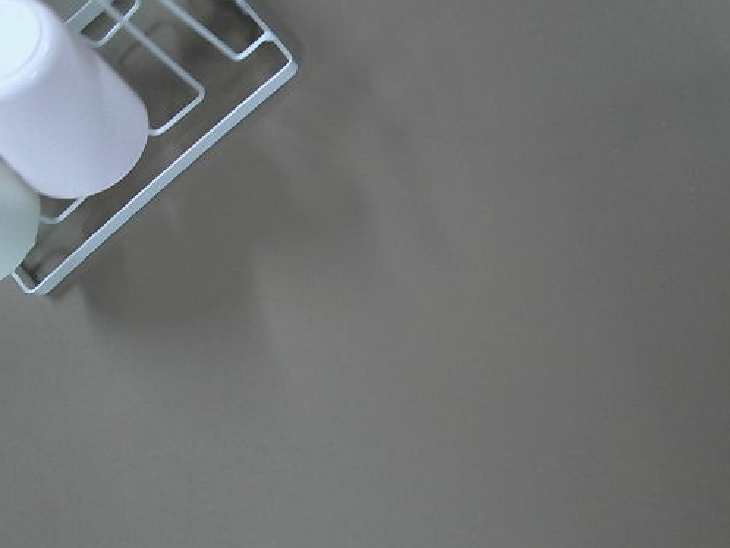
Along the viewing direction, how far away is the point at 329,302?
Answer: 16.7 in
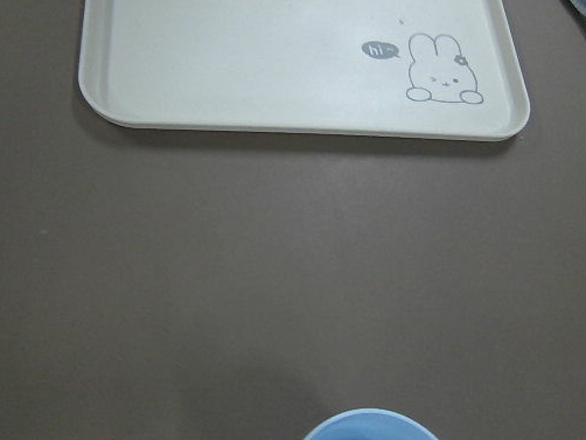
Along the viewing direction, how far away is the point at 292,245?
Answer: 12.9 in
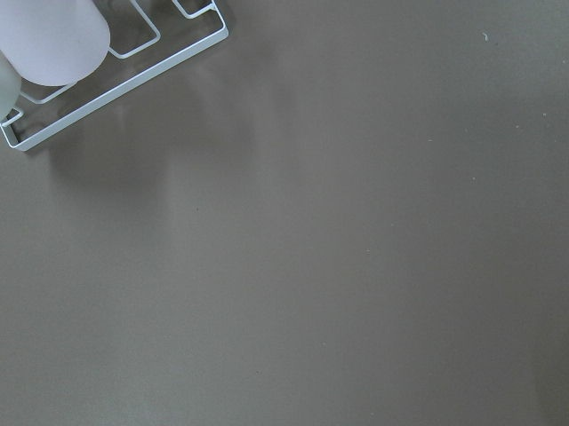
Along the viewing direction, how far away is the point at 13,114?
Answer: 15.4 in
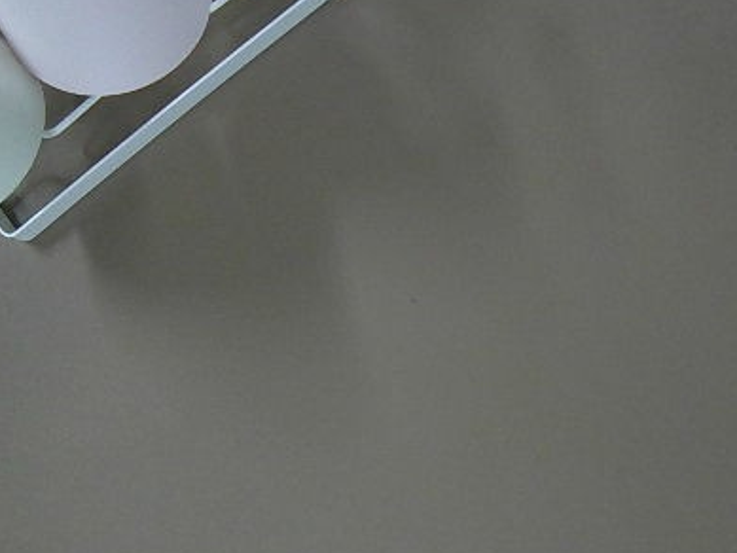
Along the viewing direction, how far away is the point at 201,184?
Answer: 15.8 in
